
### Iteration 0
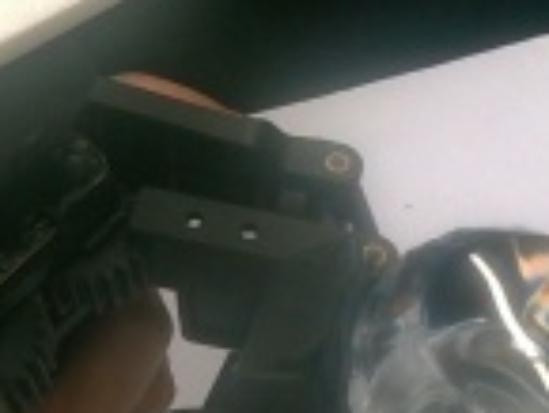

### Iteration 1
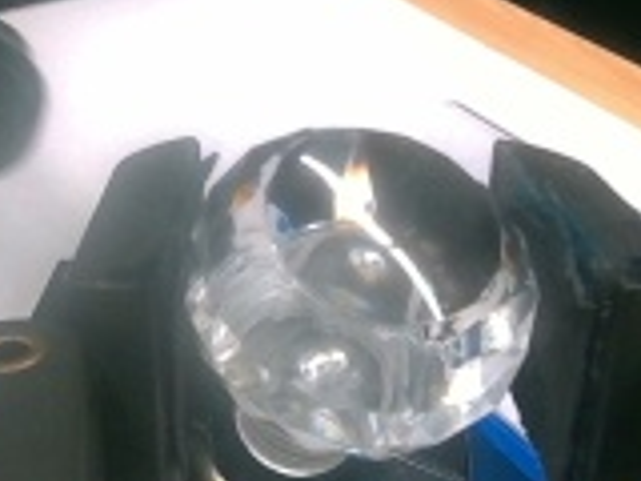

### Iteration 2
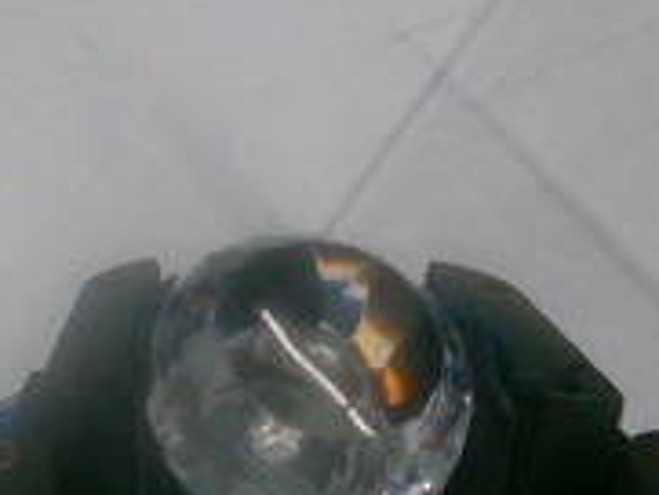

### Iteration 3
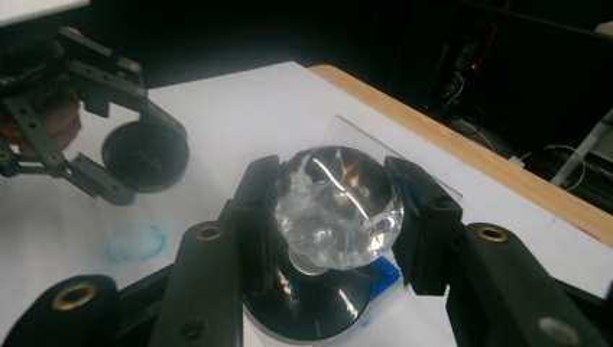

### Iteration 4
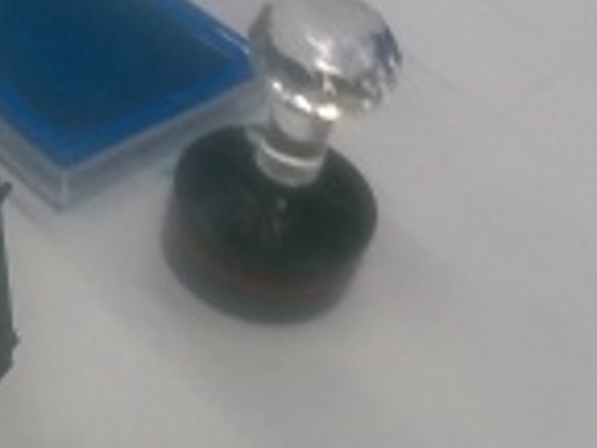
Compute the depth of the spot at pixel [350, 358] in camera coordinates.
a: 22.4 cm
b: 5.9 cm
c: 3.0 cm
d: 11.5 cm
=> a
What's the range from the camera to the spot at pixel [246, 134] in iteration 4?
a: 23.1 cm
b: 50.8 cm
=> a
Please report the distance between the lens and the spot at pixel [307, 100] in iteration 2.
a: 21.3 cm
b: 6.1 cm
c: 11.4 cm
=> a
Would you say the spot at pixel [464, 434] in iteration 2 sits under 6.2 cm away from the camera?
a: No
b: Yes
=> a
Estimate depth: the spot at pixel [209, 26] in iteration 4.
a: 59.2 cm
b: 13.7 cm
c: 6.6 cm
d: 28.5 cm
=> d
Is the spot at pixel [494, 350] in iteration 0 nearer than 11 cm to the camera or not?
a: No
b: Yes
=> b
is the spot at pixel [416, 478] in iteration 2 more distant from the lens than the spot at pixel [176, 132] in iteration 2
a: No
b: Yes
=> a
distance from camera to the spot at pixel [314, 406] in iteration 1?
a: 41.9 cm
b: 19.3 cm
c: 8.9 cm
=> c
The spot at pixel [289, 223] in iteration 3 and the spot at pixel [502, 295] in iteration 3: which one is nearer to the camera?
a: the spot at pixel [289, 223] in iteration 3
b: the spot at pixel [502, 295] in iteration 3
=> b
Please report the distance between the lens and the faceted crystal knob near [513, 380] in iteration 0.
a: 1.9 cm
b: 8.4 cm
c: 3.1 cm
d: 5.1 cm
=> b
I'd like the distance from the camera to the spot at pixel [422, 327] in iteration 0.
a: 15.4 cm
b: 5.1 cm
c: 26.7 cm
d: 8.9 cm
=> d
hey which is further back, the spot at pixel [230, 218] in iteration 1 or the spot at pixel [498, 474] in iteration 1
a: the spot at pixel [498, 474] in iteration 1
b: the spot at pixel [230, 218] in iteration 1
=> a
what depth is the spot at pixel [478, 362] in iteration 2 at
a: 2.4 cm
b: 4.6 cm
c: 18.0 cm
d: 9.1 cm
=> d
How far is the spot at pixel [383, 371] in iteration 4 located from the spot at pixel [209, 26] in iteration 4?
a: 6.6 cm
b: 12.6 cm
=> b
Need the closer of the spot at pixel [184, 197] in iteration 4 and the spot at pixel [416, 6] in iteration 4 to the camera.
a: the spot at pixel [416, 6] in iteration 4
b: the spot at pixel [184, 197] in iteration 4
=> b
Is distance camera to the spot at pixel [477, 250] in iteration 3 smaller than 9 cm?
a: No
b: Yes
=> b
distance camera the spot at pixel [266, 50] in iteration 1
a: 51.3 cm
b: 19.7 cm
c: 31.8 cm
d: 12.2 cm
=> a
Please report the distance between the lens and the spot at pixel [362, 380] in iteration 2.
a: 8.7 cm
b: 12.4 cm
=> a
